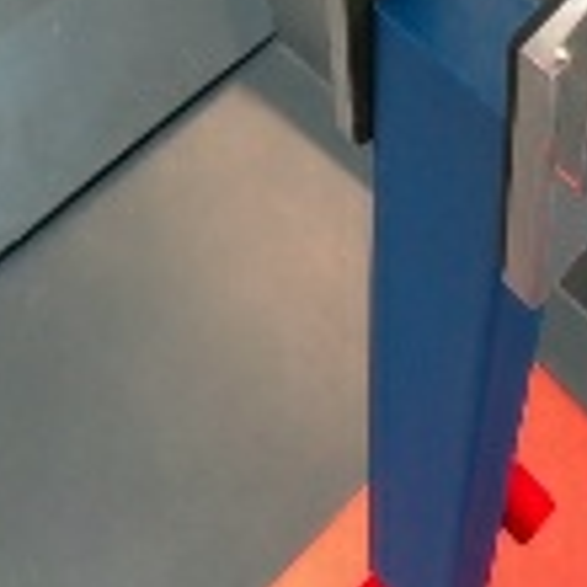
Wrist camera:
Would you say the point at (x=456, y=376) is behind the point at (x=210, y=205), depth-wise, from the camera's view? Return a boolean.
Answer: False
Compared to the point at (x=568, y=530), how much farther from the lens is the point at (x=306, y=536)? Reply in plain English.
Answer: With the point at (x=568, y=530) set to zero depth, the point at (x=306, y=536) sits at 6.6cm.
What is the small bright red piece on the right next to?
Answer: It is next to the lower part of the blue bar.
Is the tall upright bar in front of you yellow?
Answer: No, the tall upright bar is blue.
What distance separates the bar at pixel (x=445, y=360) from the camera? Reply in plain English.
Answer: The camera depth at the bar at pixel (x=445, y=360) is 16.3cm.
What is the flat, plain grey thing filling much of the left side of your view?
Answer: A smooth grey surface
For this image, determine the depth of the point at (x=82, y=376). Reply in plain English.
Answer: Along the camera's viewing axis, the point at (x=82, y=376) is 47.5cm out.
